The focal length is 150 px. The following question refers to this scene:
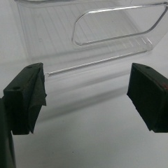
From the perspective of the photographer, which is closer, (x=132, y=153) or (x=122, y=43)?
(x=132, y=153)

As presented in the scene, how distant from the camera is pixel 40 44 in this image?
0.170m

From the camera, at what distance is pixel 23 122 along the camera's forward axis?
0.075 m

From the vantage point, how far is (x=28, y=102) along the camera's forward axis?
0.253 ft

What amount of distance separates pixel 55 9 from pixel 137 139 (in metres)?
0.186

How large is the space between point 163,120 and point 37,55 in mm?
132

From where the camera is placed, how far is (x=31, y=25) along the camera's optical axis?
18.1 centimetres

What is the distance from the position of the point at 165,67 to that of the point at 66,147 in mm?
150

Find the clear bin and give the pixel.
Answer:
(85, 31)

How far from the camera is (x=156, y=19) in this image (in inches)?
9.33

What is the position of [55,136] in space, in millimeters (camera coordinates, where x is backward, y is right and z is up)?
(-127, -25, -45)

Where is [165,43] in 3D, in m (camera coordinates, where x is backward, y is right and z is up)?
(-0.212, 0.113, 0.057)

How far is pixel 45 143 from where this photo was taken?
0.123 meters

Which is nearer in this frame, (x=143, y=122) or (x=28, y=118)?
(x=28, y=118)

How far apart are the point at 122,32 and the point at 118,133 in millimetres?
134

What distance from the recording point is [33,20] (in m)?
0.186

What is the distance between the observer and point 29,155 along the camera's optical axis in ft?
0.386
